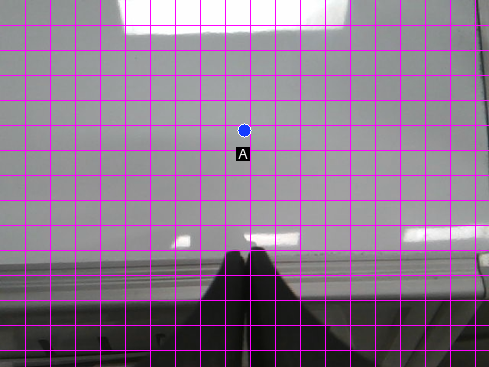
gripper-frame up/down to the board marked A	Up by 2.6 cm.
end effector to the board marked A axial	8.6 cm.
